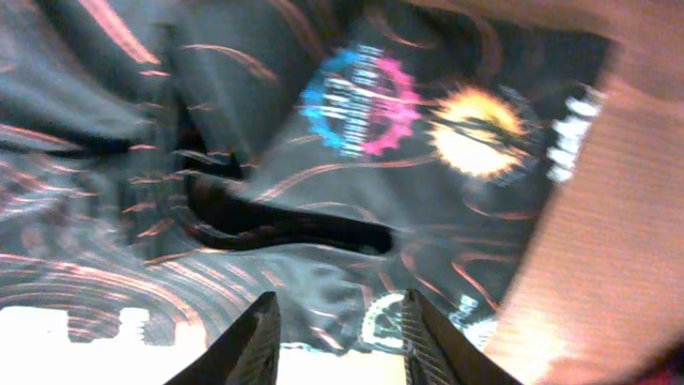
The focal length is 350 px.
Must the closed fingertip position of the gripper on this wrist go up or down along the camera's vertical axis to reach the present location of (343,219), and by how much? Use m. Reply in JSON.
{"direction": "up", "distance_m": 0.020}

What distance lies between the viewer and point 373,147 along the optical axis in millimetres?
162

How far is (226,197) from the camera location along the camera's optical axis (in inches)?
6.49

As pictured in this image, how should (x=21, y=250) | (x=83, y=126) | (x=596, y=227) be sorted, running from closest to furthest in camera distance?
1. (x=83, y=126)
2. (x=21, y=250)
3. (x=596, y=227)

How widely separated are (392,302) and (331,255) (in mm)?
49

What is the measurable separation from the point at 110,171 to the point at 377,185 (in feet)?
0.402

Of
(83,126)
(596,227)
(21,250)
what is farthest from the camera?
(596,227)

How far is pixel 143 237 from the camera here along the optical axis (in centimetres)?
16.9

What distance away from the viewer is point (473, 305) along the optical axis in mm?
208

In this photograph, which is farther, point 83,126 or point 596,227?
point 596,227

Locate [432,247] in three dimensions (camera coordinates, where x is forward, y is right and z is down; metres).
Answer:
(0.188, 0.051, 0.031)

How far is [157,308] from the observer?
18.7cm

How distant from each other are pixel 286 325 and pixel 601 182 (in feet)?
0.619

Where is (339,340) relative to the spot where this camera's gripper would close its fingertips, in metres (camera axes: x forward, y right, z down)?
(0.114, 0.000, 0.055)

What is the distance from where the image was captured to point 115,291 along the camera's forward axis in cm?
18.0

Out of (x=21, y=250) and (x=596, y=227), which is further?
(x=596, y=227)

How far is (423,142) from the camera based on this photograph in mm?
163

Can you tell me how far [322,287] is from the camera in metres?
0.192

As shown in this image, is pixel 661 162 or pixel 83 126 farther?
pixel 661 162

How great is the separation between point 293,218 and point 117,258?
0.297ft

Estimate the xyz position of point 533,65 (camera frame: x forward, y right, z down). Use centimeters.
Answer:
(15.4, 8.7, -5.6)

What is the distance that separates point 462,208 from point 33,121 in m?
0.198

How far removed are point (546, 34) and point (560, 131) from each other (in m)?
0.046

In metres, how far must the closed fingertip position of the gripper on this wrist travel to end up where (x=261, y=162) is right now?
0.088

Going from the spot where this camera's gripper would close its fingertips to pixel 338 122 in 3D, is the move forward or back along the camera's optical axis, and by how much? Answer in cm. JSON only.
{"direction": "forward", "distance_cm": 6.1}

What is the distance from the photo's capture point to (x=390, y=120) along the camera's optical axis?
0.158m

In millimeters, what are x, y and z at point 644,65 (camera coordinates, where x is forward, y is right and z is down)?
(158, 141, -58)
